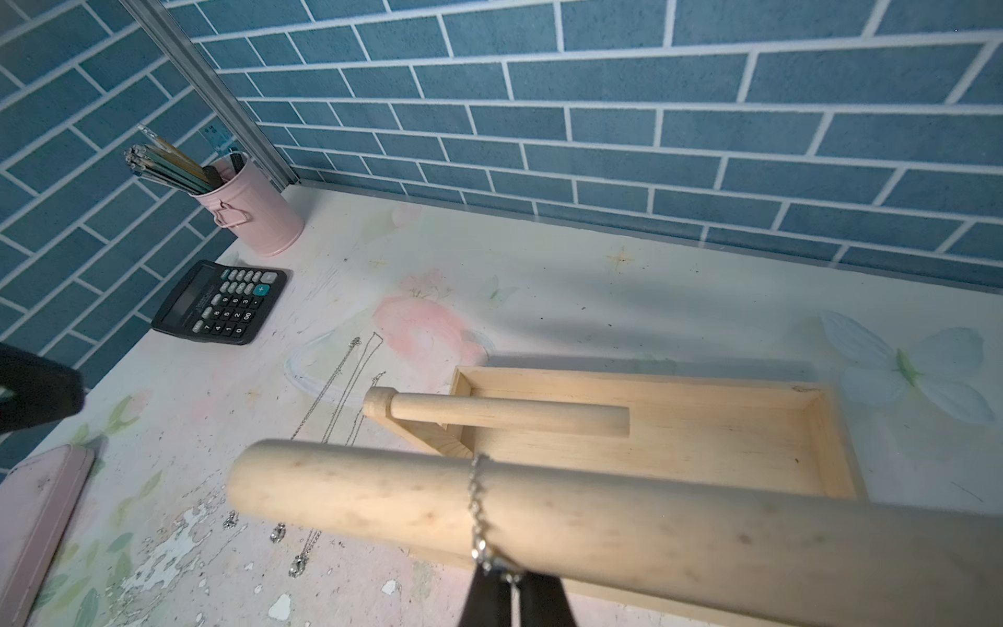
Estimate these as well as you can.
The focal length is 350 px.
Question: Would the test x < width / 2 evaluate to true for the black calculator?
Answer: Yes.

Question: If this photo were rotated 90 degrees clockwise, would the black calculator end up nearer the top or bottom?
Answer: Top.

